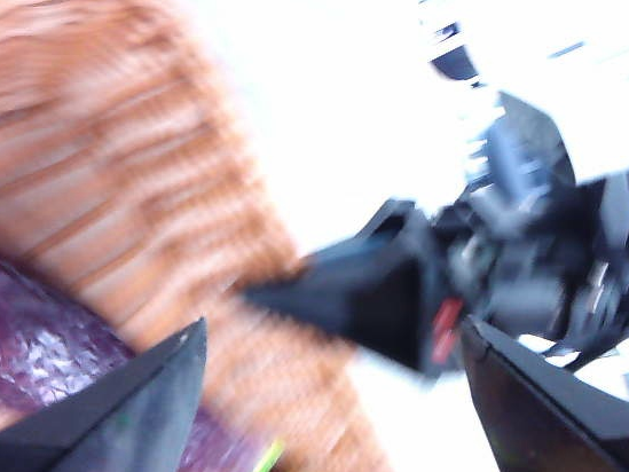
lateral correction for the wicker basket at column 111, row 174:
left
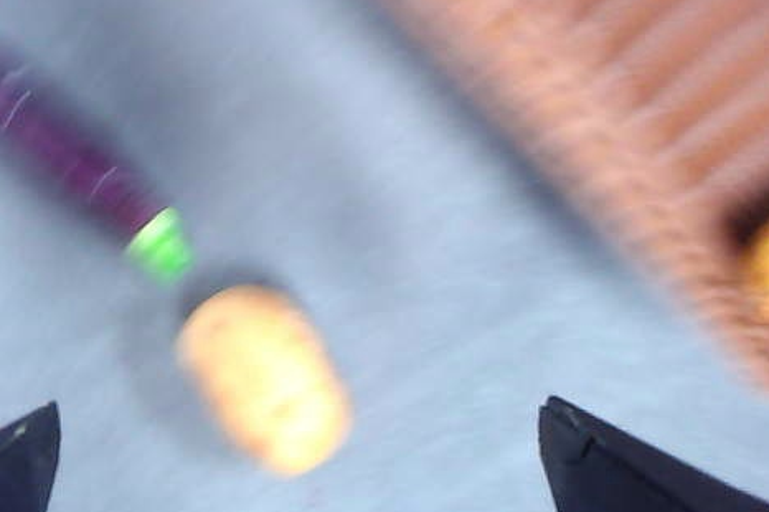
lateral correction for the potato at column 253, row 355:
left
